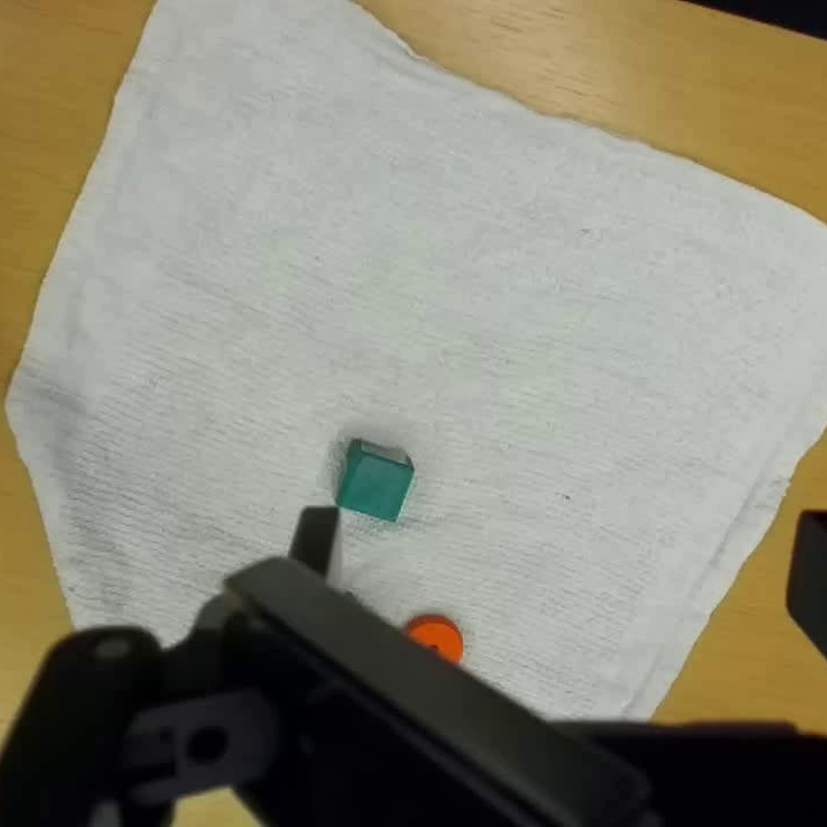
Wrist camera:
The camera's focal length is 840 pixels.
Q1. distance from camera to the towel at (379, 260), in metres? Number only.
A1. 0.440

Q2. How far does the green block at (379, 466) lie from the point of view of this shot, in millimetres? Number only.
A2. 440

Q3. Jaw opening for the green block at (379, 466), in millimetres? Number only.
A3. 35

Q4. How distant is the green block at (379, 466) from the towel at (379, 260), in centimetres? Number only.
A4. 10.8

